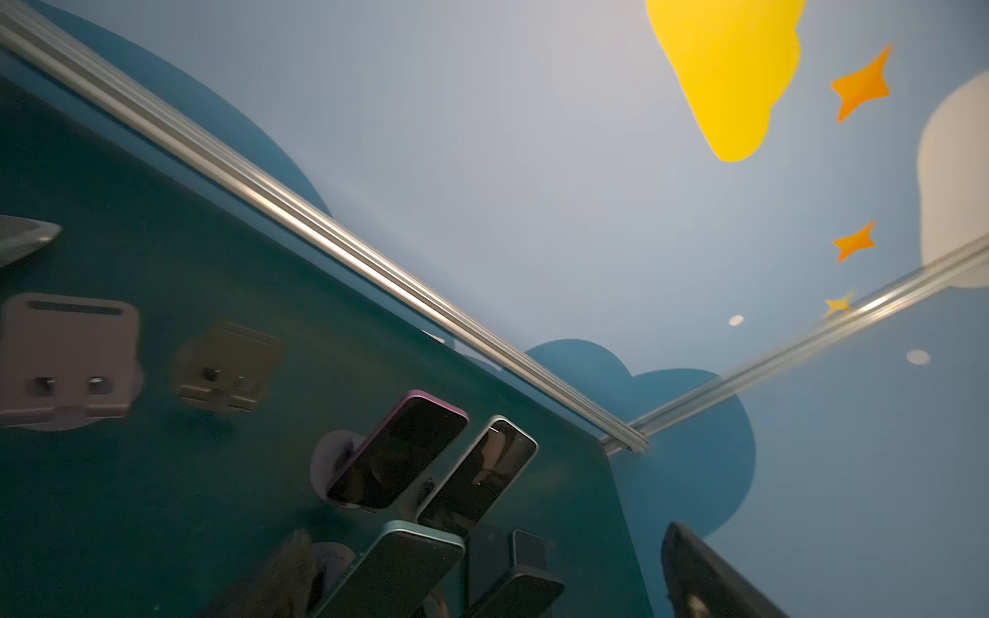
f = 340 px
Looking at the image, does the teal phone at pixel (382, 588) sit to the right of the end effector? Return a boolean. False
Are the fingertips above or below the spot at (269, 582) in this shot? Above
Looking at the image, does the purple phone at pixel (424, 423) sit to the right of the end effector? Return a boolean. False
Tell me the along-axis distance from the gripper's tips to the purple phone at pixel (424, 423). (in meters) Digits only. 0.185
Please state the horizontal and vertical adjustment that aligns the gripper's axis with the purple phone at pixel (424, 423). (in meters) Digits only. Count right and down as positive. (-0.053, 0.110)
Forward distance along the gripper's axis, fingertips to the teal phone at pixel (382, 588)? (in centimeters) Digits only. 7.7
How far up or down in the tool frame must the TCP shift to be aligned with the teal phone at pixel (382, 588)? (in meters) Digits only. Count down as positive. 0.149
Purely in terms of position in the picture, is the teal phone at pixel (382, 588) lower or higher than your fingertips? Lower
